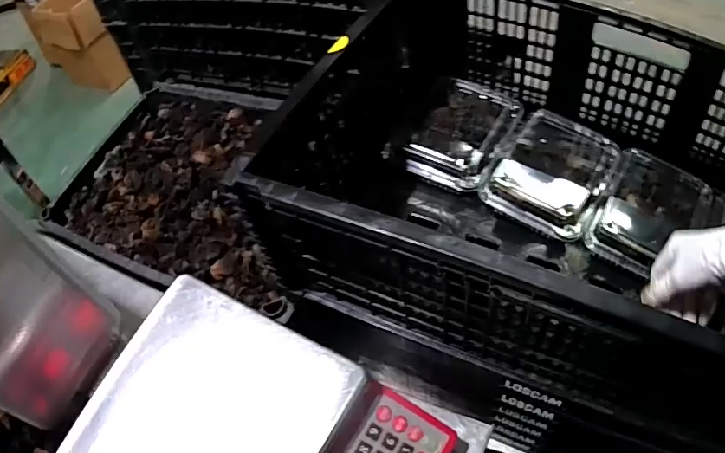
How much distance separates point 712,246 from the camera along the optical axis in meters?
0.386

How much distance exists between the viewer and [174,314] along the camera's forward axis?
1.563 feet

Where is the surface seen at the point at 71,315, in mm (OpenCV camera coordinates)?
(-326, 92, 526)

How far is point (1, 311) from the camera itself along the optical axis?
0.422 metres

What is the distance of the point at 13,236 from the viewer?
41.5 cm

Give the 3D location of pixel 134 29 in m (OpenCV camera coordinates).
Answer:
(-0.425, -0.374, 0.882)

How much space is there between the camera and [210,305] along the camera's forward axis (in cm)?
48.4

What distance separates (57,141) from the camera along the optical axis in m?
2.032

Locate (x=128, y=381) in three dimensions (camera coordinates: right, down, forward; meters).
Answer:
(-0.213, 0.136, 0.432)

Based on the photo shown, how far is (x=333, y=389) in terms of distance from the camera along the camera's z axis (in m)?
0.415

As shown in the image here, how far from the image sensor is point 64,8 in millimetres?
1870

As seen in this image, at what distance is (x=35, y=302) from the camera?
46.8cm
